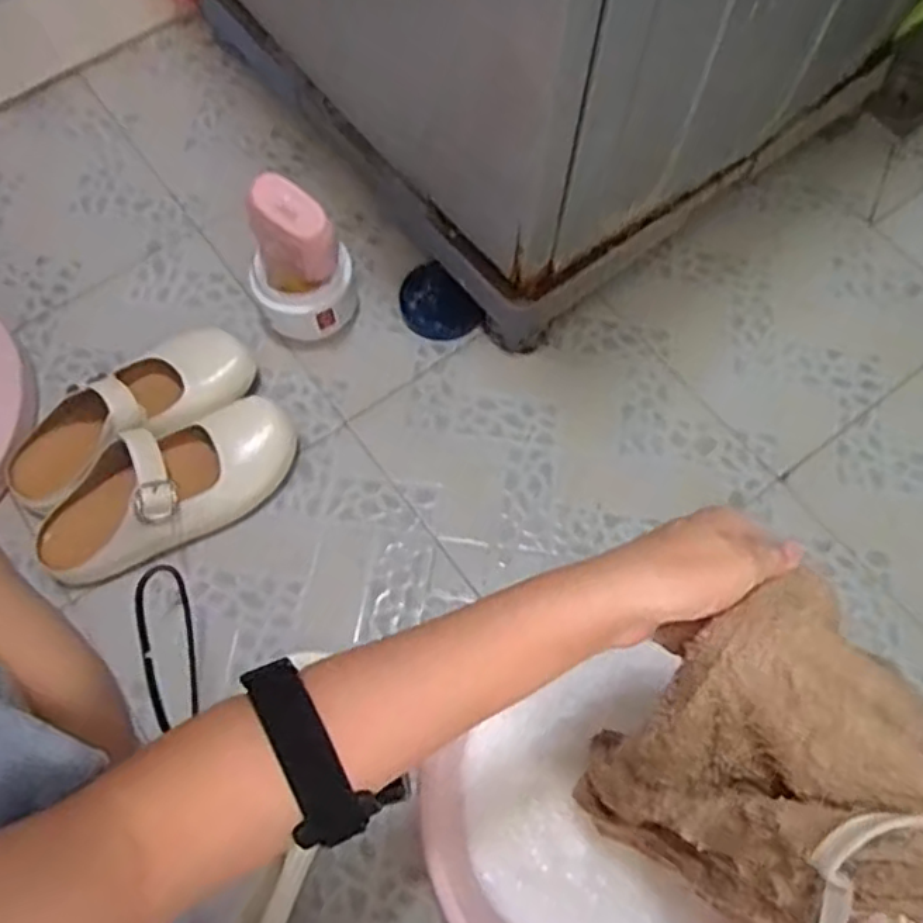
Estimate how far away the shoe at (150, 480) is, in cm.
72.0
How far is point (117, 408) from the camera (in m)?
0.71
